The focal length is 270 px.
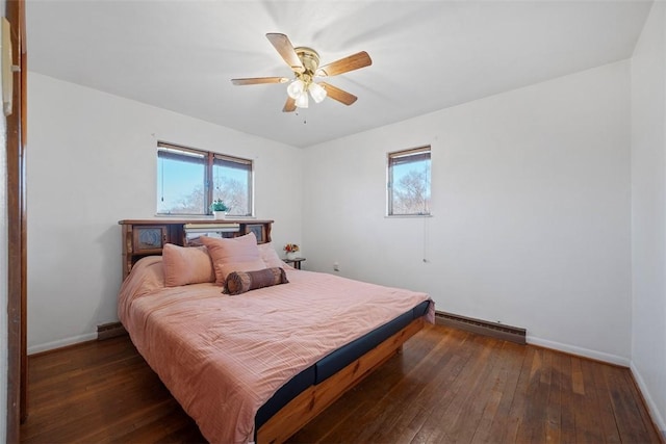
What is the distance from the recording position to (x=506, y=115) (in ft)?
9.05

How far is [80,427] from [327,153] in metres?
3.93

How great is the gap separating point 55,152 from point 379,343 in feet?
10.8

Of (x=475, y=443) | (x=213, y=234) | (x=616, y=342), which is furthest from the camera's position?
(x=213, y=234)

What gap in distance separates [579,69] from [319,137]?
3021 millimetres

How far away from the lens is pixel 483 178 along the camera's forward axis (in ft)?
9.55

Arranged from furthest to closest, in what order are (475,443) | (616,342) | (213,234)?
1. (213,234)
2. (616,342)
3. (475,443)

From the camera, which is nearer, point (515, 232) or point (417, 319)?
point (417, 319)

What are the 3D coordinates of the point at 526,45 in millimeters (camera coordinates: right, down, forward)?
(1464, -1341, 2031)

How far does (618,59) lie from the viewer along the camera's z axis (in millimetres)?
2217

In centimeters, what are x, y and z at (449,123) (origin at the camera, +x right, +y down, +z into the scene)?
(136, -116, 314)

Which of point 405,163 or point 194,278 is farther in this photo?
point 405,163

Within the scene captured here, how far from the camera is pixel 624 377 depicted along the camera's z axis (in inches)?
80.7

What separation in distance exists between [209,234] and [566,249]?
3.79m

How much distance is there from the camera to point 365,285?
8.52ft

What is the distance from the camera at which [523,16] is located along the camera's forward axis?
1.75 metres

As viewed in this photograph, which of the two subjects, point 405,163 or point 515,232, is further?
point 405,163

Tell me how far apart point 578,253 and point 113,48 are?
13.8ft

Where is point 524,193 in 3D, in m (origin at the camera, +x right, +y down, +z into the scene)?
(1.91, -0.28, 2.66)

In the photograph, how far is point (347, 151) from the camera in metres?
4.16

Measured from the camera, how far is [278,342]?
4.68 feet

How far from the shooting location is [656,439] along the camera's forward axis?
58.7 inches

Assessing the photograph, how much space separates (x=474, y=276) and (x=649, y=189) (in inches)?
60.5
